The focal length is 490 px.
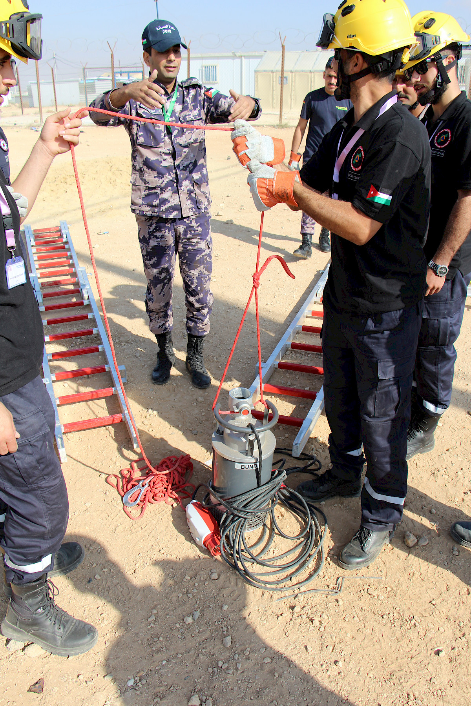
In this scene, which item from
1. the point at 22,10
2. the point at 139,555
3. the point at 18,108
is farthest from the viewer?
the point at 18,108

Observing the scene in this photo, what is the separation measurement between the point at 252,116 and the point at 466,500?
3.11 metres

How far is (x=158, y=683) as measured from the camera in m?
2.13

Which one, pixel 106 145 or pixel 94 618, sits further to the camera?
pixel 106 145

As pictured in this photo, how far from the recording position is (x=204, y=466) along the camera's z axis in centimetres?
341

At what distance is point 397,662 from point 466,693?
29cm

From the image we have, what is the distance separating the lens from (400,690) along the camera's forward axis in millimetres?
2115

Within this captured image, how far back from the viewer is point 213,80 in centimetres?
4469

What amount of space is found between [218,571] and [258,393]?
1.62 m

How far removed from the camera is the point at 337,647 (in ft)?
7.49

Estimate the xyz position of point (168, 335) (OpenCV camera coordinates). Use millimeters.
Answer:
(-591, -159, 4309)

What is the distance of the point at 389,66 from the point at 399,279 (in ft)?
3.04

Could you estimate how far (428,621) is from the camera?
2.40 meters

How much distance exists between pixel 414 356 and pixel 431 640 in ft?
4.47

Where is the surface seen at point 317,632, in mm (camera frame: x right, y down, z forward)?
(398, 1352, 2348)

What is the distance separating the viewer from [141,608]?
2.46 m

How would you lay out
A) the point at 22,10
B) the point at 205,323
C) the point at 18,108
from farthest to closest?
the point at 18,108 > the point at 205,323 > the point at 22,10

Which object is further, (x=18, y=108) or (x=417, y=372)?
(x=18, y=108)

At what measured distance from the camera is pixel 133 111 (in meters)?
3.60

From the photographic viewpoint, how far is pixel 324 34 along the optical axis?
96.7 inches

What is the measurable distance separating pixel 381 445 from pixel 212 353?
2.49 metres

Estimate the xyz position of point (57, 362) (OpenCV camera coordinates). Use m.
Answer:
(-1.70, 0.09, 4.63)

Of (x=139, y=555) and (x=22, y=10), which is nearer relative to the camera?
(x=22, y=10)
